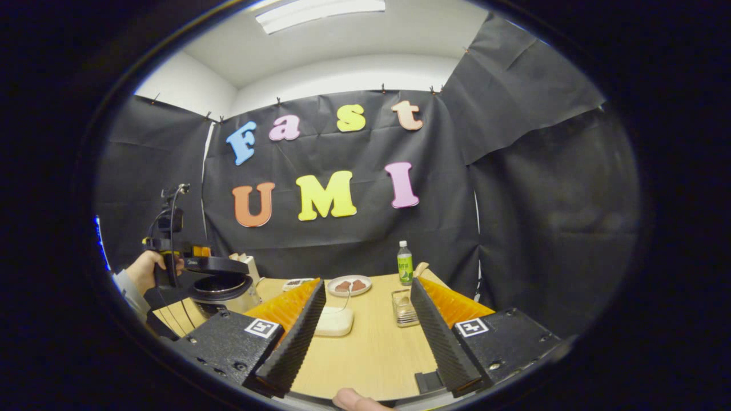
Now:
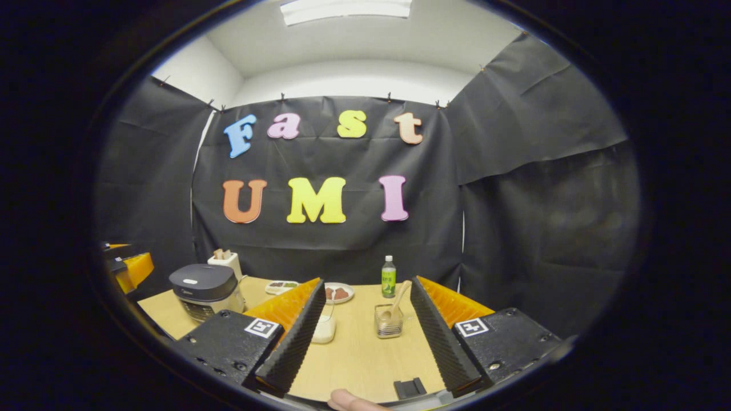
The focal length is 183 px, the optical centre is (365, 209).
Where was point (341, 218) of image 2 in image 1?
[352, 210]
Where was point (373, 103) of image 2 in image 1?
[368, 96]
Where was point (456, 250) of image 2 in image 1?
[472, 231]
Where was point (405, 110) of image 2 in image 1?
[401, 99]
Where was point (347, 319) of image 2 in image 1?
[365, 310]
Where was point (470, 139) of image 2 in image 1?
[469, 118]
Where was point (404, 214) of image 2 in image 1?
[415, 200]
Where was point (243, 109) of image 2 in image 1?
[241, 117]
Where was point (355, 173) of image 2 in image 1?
[361, 165]
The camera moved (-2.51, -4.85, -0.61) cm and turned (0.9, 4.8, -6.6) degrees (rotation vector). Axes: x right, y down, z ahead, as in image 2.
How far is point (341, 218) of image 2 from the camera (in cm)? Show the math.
In image 1: (352, 210)
Lens distortion: small
With the camera's turn undone = (352, 210) rotated by (-0.9, -4.8, 6.6) degrees = (336, 210)
Shift in y = 210 - 218 = -8 px, too small to triangulate
Depth ≈ 108.3 cm
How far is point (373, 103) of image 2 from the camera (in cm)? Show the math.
In image 1: (368, 96)
Lens distortion: too large to triangulate
Depth ≈ 122.2 cm
